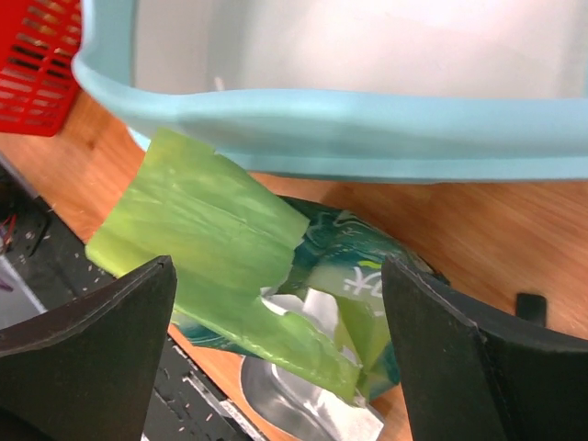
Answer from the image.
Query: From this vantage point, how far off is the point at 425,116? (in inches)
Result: About 9.0 in
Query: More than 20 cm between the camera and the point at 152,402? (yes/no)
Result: Yes
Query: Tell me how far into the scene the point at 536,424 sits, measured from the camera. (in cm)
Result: About 6.3 cm
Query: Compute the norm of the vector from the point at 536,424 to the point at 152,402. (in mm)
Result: About 491 mm
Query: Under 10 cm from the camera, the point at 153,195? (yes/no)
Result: No
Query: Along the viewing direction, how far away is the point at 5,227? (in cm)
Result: About 58.5 cm
